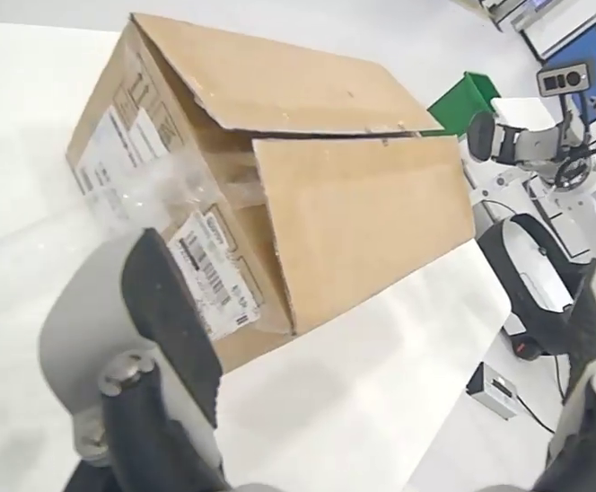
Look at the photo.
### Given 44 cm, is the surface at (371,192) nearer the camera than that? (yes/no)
yes

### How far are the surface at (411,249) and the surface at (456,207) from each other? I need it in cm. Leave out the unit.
12.1

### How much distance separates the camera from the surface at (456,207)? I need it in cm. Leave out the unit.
45.3

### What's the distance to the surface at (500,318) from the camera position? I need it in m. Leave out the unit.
0.744

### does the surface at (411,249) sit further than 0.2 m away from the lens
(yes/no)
yes

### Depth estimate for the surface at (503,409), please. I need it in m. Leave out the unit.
1.606

